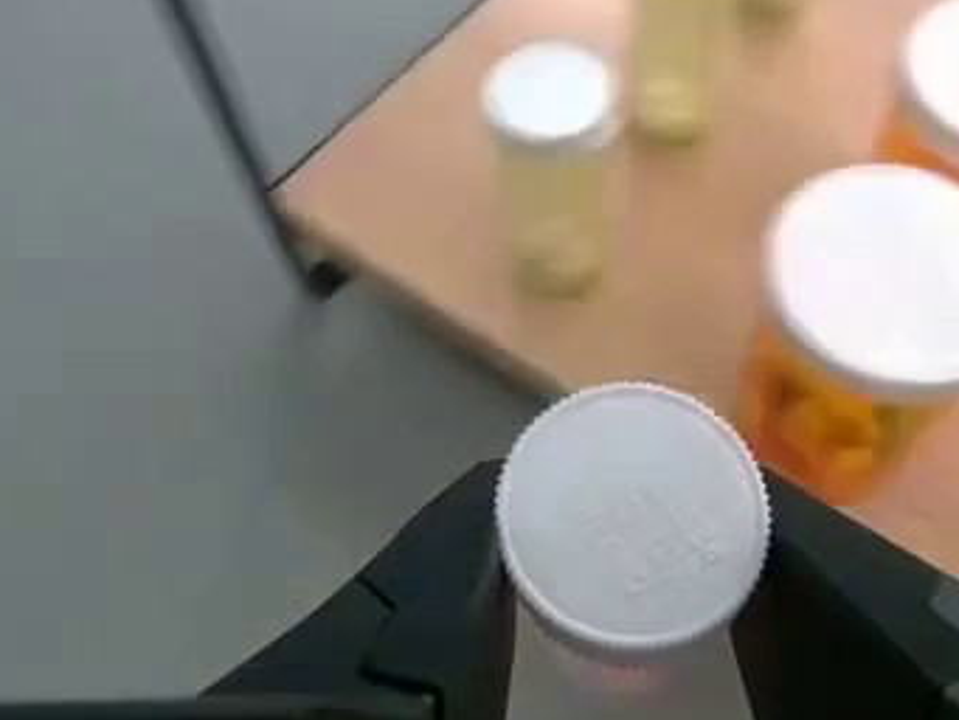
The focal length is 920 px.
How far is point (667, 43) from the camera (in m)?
0.225
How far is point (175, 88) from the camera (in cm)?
33.0
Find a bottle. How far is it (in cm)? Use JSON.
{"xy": [634, 524], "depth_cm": 8.6}
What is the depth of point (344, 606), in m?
0.071
